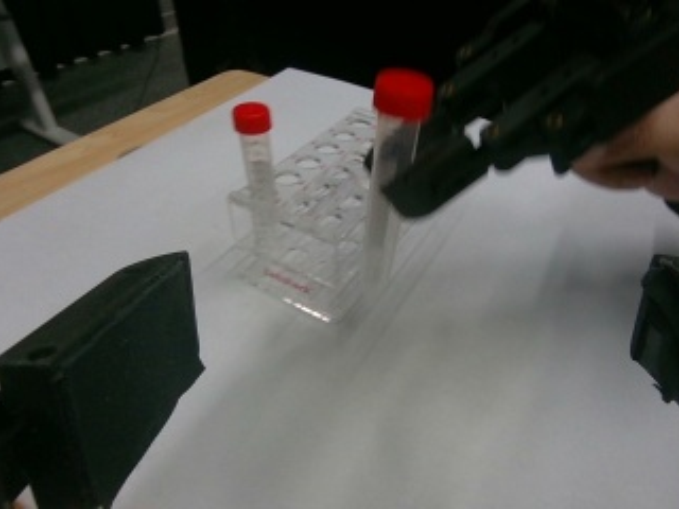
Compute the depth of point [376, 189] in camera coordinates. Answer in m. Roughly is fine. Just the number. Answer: 0.19
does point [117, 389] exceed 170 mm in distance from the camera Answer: no
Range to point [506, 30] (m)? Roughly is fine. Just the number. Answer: 0.20
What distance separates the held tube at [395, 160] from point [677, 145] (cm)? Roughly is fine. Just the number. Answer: 12
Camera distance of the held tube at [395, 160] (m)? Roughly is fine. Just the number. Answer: 0.18
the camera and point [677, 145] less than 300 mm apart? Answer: yes
